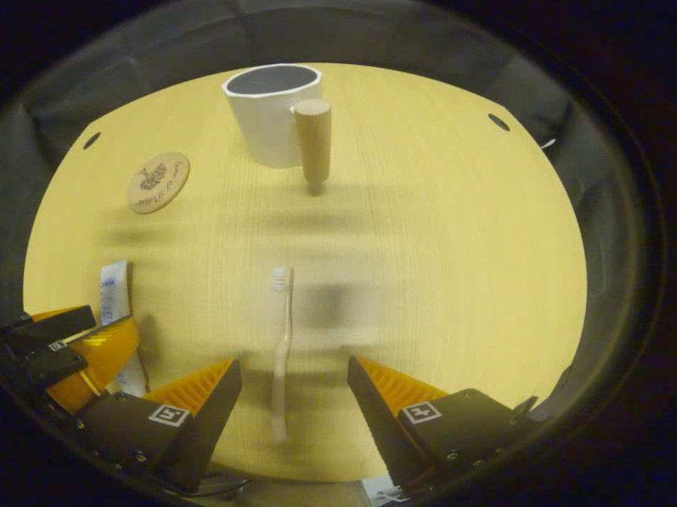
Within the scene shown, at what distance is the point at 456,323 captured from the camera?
0.18 m

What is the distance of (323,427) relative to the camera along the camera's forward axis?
5.63 inches

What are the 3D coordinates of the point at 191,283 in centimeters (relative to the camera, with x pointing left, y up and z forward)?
(12.6, -3.0, 16.4)

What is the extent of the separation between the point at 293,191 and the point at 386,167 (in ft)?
0.34

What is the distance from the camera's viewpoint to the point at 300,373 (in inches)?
6.18

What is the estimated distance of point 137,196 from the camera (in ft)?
0.56

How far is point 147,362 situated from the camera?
0.437 feet

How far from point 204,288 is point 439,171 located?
0.937 feet

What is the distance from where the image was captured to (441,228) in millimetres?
211

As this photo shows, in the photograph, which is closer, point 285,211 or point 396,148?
point 285,211

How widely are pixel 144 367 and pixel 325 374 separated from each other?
178 millimetres

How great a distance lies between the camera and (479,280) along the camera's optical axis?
20.1 centimetres

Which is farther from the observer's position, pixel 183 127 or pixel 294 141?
pixel 183 127

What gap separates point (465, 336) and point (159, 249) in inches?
12.32

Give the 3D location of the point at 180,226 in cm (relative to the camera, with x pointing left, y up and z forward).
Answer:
(15.0, 3.1, 17.7)

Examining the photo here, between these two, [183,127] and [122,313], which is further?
[183,127]

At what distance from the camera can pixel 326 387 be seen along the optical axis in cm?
15.6

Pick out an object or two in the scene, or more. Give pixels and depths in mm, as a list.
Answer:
- cup (271, 116): 137 mm
- toothbrush (283, 352): 157 mm
